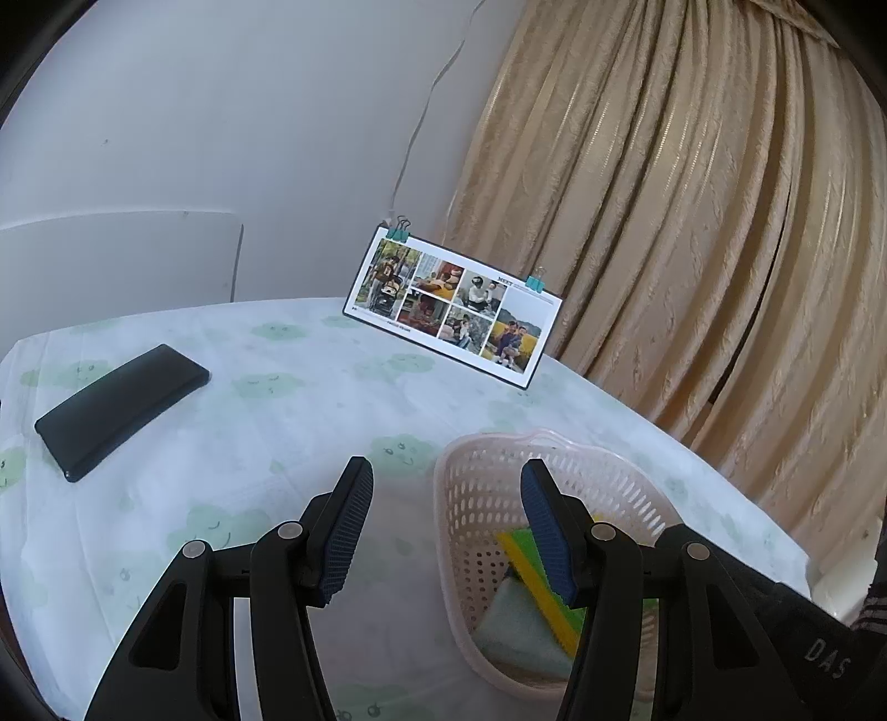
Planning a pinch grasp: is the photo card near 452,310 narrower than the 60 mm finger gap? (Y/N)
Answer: N.
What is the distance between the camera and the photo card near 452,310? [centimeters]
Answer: 47.3 cm.
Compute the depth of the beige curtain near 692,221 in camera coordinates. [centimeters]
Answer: 68.5 cm.
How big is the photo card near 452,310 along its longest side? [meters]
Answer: 0.279 m.
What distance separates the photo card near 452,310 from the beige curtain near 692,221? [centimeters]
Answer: 78.0 cm.
